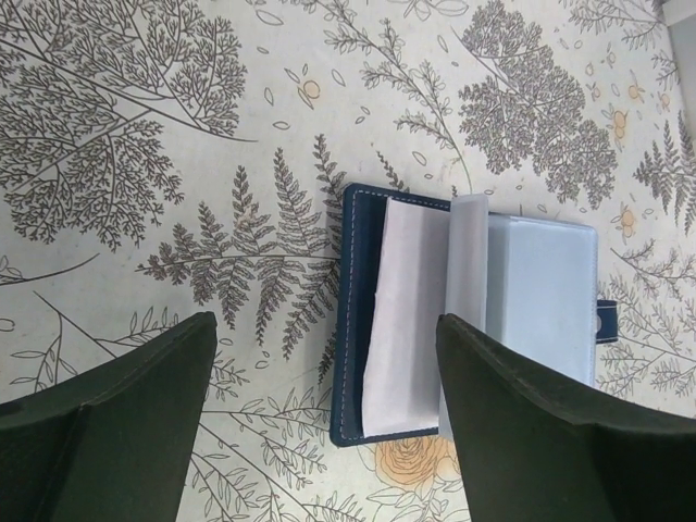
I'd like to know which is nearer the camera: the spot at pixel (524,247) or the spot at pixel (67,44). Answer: The spot at pixel (67,44), by the look of it.
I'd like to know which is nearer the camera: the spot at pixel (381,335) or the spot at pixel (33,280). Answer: The spot at pixel (33,280), by the look of it.
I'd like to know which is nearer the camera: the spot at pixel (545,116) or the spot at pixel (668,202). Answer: The spot at pixel (545,116), by the look of it.
